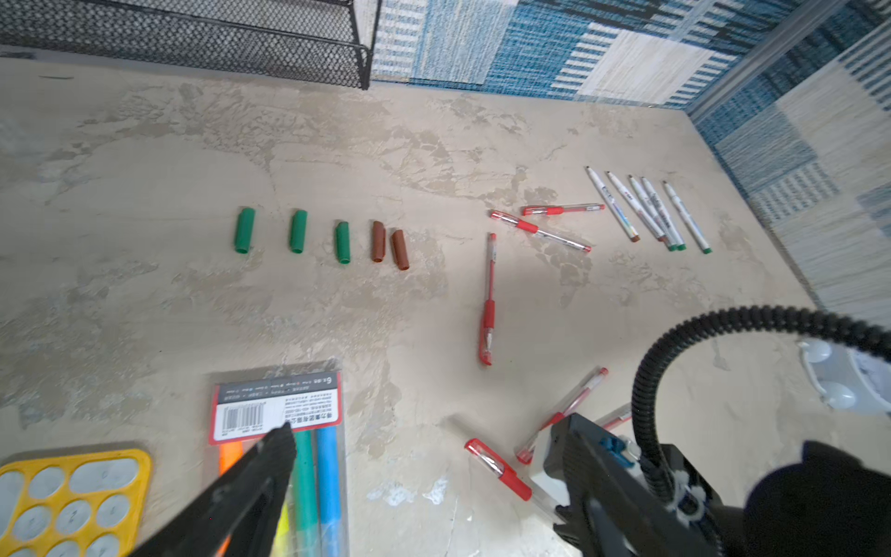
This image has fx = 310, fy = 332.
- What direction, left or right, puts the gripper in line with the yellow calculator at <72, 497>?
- Going by the photo, left.
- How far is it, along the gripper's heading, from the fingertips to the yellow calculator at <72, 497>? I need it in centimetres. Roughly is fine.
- Around 5 centimetres to go.
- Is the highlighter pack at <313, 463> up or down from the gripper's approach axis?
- To aim directly at the highlighter pack at <313, 463>, the end effector must shift, in its own frame, down.
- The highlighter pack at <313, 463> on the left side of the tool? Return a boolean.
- True
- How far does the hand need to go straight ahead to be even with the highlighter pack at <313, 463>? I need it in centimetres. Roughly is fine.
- It's 9 centimetres.
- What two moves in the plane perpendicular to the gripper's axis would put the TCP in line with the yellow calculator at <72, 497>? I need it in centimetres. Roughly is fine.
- The gripper should go 22 centimetres left and 12 centimetres down.
